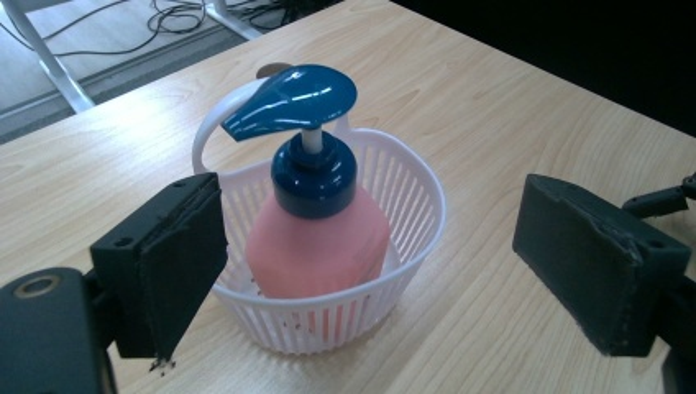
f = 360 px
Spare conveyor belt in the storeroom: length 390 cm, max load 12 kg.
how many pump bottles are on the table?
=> Just one
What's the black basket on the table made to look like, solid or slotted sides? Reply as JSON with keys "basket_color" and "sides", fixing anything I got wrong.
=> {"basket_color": "white, not black", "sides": "slotted"}
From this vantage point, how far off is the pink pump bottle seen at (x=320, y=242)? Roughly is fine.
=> 16 cm
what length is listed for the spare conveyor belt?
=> The spare conveyor belt is listed as 390 cm long.
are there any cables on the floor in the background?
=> Yes, there are
